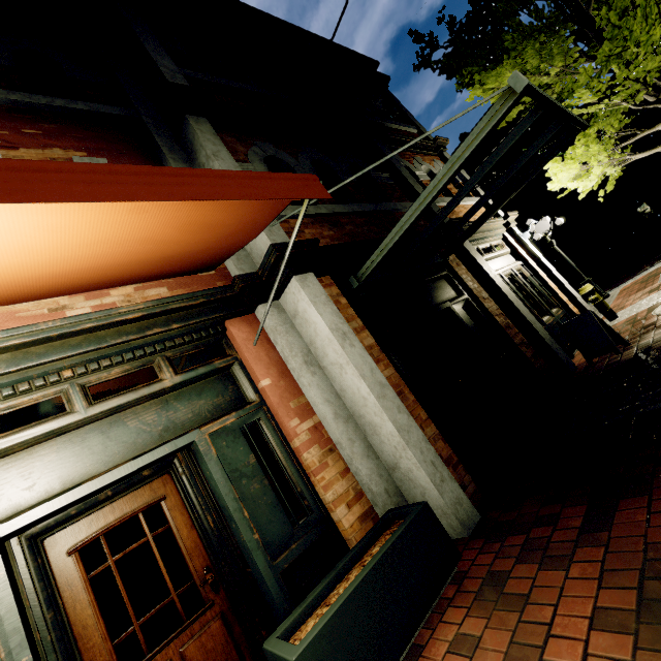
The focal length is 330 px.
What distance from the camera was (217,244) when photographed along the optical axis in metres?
2.98

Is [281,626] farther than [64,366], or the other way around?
[64,366]

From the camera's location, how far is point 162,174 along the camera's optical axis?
5.54 feet

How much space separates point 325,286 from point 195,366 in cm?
178

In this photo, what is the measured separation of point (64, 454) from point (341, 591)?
2.36 m

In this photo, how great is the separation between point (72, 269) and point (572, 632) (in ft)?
12.3

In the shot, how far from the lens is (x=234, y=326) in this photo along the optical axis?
3748mm

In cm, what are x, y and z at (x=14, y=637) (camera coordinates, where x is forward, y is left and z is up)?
(198, 189, -184)

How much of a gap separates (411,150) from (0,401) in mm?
8853

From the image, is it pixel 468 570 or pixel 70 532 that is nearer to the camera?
pixel 468 570

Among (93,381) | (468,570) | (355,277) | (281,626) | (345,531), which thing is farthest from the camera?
(355,277)

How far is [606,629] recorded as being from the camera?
5.16ft

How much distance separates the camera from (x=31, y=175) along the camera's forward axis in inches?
52.7

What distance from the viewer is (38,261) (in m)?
2.13

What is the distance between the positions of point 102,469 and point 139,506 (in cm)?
112

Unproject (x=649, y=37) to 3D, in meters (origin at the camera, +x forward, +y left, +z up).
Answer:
(4.97, -4.79, 4.41)

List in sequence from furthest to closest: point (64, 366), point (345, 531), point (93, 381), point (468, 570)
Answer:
1. point (345, 531)
2. point (93, 381)
3. point (64, 366)
4. point (468, 570)

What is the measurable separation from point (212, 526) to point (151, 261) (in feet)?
9.20

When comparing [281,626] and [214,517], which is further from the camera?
[214,517]

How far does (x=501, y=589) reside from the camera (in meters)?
2.20

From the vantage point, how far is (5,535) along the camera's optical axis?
2.19m

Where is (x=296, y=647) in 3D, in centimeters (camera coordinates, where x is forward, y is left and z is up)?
(191, 19, -183)

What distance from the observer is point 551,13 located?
6.02 meters
